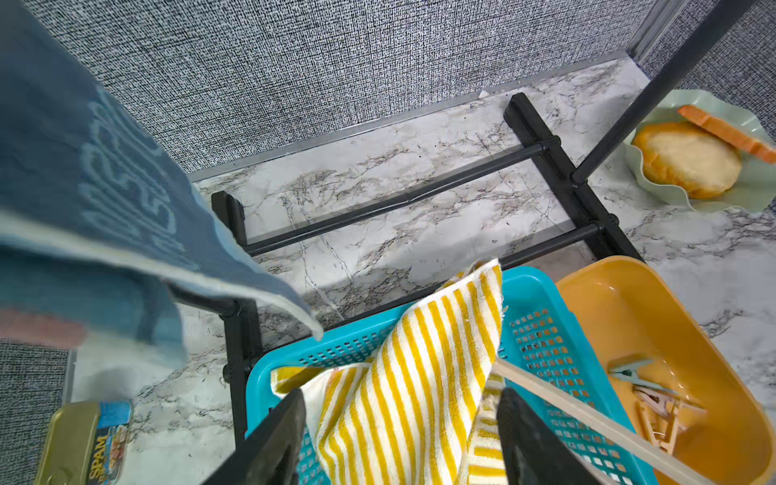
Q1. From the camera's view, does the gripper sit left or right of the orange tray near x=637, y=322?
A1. Left.

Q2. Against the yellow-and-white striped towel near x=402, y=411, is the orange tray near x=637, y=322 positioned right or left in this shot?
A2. Right.

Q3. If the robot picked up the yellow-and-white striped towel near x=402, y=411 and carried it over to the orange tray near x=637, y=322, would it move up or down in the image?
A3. Up.

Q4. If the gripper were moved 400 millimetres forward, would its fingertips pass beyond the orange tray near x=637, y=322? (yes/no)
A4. Yes.

